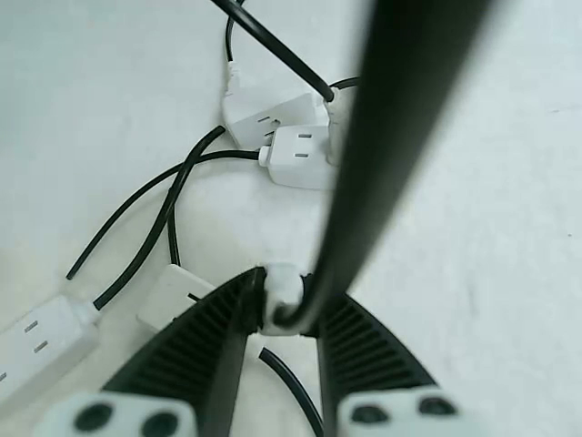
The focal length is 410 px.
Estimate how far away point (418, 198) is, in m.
0.205
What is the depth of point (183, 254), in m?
0.211
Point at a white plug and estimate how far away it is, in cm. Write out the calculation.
Location: (49, 340)
Edge pixels: (18, 320), (60, 376)
Apparent size = √((60 − 18)² + (376 − 320)²) = 70 px
Physical size ≈ 3.6 cm
Depth = focal length × physical size ÷ apparent size = 410 × 3.6 ÷ 70 = 21.1 cm
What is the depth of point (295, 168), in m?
0.205
